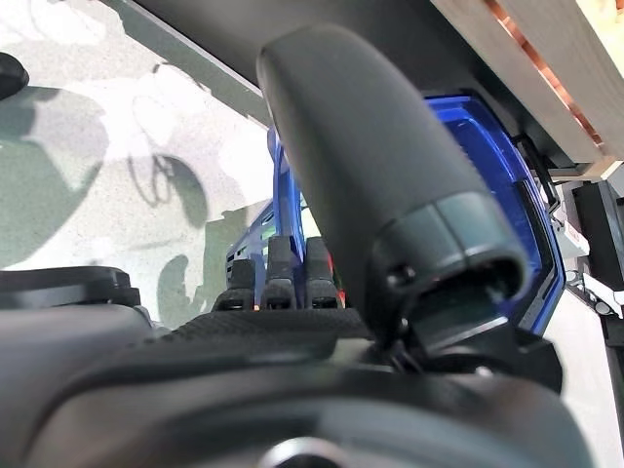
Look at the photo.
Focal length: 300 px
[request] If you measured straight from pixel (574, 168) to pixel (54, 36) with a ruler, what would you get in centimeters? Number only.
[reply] 88.1
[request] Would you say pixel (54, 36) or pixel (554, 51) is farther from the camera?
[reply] pixel (54, 36)
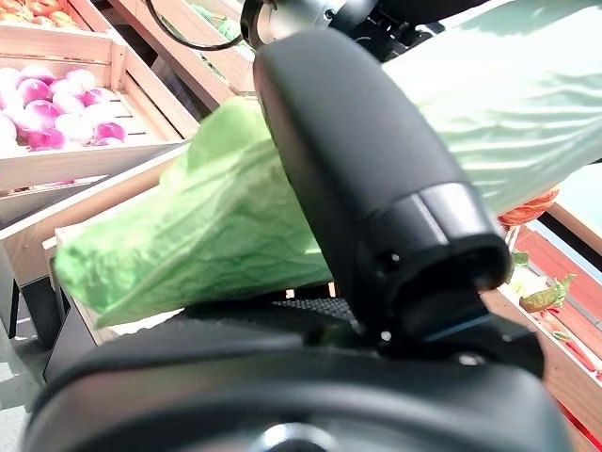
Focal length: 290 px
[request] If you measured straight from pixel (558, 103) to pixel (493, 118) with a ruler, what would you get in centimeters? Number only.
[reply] 2.5
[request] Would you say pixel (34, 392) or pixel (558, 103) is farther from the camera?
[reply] pixel (34, 392)
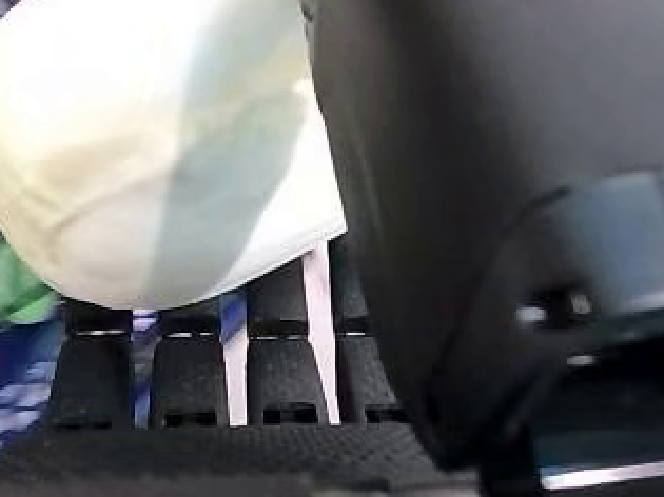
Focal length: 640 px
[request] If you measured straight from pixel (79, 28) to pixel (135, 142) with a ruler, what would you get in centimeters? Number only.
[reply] 2.4
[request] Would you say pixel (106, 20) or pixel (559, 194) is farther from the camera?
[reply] pixel (106, 20)
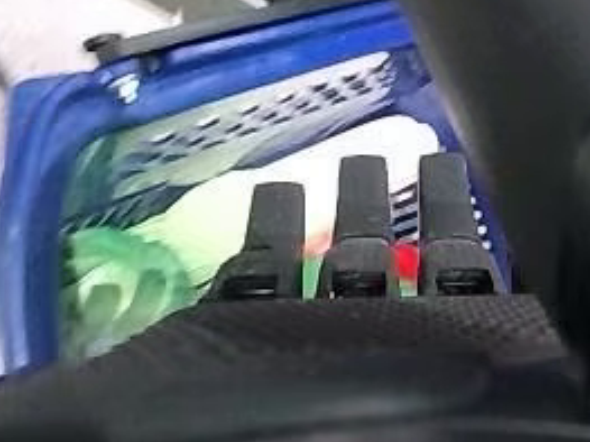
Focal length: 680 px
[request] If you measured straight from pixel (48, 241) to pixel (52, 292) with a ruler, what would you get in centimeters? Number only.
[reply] 2.0
